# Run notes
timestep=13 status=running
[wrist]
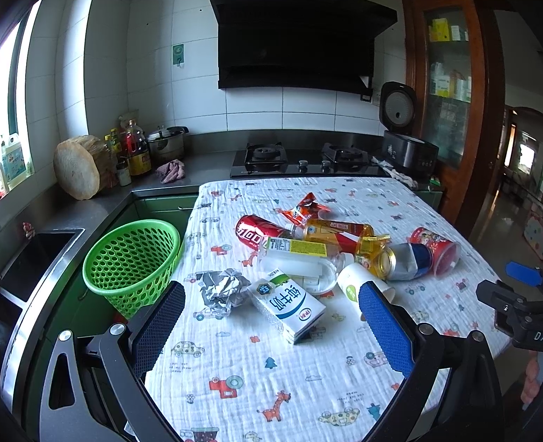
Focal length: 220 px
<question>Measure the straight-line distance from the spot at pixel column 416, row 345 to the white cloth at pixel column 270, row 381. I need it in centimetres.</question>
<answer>23.6 centimeters</answer>
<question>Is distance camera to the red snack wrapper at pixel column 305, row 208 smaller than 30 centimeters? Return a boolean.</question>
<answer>false</answer>
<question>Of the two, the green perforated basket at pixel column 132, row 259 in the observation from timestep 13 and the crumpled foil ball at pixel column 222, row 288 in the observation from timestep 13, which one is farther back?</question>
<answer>the green perforated basket</answer>
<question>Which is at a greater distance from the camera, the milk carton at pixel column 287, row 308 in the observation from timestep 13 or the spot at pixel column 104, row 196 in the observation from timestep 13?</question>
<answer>the spot at pixel column 104, row 196 in the observation from timestep 13</answer>
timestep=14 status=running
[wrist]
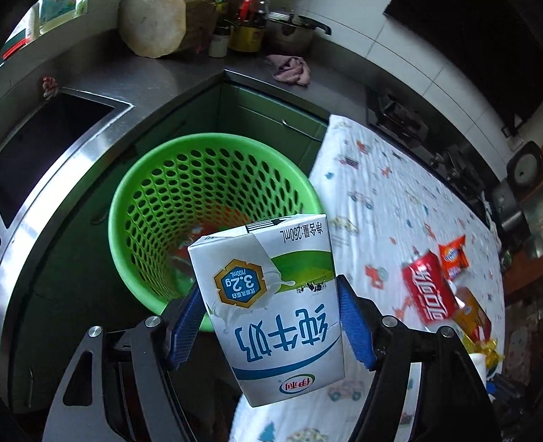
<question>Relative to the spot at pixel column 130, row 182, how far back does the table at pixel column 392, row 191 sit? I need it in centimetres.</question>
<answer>15.1 centimeters</answer>
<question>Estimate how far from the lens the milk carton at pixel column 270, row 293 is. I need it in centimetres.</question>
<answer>8.9 centimeters</answer>
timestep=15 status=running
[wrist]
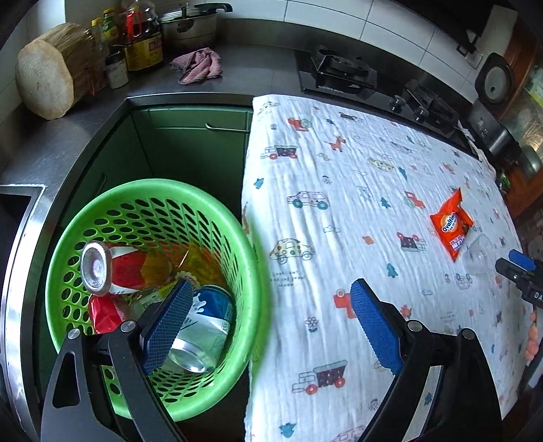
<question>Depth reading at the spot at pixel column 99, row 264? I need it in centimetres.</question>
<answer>18.4 centimeters</answer>
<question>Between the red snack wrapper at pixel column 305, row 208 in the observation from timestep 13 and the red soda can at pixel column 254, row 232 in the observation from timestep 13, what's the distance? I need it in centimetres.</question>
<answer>17.3 centimeters</answer>
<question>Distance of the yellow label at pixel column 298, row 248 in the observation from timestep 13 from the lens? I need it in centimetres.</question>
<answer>34.3 centimeters</answer>
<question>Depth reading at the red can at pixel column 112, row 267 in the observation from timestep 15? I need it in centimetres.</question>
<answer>18.3 centimeters</answer>
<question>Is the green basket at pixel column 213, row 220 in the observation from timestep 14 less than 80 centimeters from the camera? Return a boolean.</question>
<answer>true</answer>
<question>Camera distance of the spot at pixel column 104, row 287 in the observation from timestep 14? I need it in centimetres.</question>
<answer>38.8 centimeters</answer>
